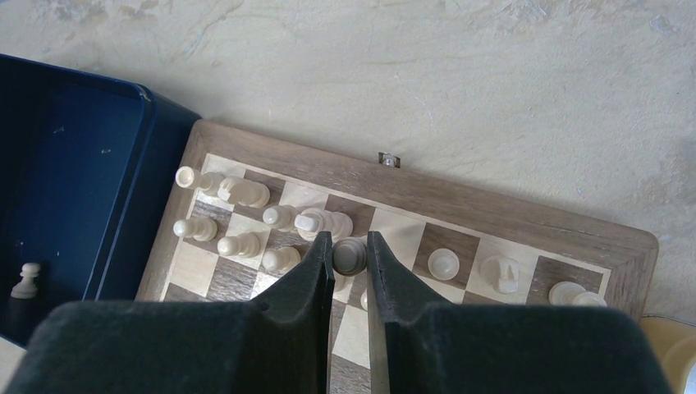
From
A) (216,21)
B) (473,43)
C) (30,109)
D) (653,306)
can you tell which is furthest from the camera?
(30,109)

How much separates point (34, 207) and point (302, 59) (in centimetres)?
27.4

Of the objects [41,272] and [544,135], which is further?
[41,272]

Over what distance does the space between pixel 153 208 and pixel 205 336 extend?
247 millimetres

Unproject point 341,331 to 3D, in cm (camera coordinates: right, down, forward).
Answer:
(-0.8, 7.5, 20.9)

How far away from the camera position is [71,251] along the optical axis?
29.7 cm

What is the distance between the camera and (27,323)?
0.828 ft

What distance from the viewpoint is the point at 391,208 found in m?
0.210

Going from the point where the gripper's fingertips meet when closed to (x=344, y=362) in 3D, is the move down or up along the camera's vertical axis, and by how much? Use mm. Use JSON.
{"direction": "down", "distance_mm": 77}

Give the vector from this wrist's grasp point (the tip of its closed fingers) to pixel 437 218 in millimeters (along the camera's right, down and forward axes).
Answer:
(49, -6, 53)

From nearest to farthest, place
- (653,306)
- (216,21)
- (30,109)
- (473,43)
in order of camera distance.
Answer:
(653,306) → (473,43) → (216,21) → (30,109)

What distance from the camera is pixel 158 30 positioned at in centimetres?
30.3

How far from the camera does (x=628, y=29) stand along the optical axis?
0.694 feet

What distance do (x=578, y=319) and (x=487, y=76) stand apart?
22.6cm

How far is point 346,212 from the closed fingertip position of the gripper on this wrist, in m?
0.067

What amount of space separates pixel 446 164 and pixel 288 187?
0.102 meters

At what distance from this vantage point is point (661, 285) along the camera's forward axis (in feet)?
0.633

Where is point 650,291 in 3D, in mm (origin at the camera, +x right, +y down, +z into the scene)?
(163, 49, 194)

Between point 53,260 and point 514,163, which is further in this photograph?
point 53,260

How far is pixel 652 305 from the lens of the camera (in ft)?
0.633

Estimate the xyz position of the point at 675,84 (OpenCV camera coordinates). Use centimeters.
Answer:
(18.4, -6.8, 20.2)

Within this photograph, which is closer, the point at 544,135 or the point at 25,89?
the point at 544,135

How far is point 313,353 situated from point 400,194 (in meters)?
0.154

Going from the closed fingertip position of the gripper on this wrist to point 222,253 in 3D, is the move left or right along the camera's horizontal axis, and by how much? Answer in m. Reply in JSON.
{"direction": "left", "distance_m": 0.075}

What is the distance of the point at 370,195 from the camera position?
0.701ft

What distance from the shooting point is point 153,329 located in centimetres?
3.2

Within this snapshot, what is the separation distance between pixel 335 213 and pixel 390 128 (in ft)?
0.245
